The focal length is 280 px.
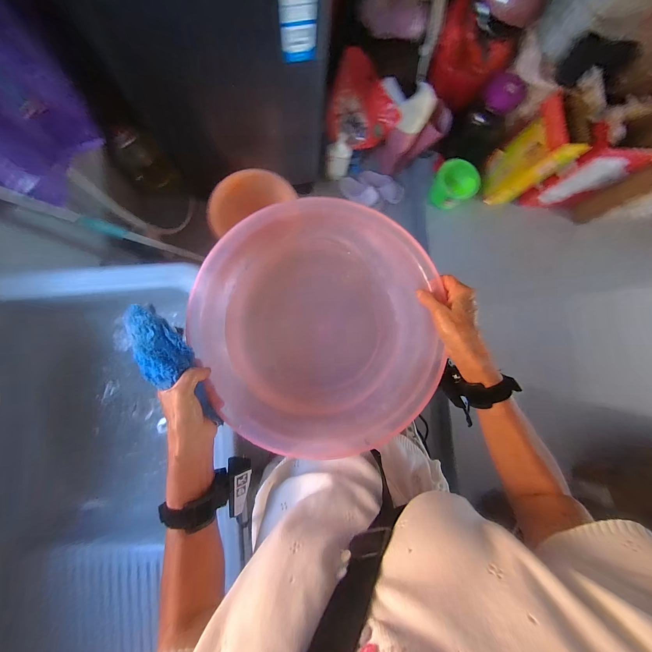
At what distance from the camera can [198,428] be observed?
1.068 feet

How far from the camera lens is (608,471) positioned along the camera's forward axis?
1.451 metres

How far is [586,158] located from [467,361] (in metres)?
1.217

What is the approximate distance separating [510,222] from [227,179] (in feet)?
4.723

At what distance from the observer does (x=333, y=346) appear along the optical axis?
19.55 inches

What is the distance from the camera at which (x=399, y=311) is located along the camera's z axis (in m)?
0.462

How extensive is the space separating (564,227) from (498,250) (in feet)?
1.058

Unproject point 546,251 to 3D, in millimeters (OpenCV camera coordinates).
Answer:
(1252, -425, 1574)

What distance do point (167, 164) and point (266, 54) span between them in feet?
1.730

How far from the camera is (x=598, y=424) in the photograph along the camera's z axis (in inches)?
60.58

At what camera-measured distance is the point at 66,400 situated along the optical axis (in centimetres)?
63.7

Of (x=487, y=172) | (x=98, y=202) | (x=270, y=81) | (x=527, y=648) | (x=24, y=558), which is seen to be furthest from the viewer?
(x=487, y=172)

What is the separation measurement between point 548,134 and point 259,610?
4.739ft

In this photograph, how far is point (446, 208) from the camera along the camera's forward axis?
126.9 centimetres

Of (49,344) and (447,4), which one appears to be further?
(447,4)

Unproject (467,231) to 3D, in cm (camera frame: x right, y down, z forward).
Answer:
(77.5, -52.1, 151.7)

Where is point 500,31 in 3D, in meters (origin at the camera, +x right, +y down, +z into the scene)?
(0.600, -1.012, 0.950)

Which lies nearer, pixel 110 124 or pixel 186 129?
pixel 110 124

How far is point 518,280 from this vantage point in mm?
1843

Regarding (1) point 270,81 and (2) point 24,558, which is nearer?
(2) point 24,558

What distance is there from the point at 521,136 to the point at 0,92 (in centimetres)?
151.0

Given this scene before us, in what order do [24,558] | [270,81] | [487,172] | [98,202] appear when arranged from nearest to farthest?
[24,558] → [98,202] → [270,81] → [487,172]

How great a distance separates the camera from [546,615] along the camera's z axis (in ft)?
0.515
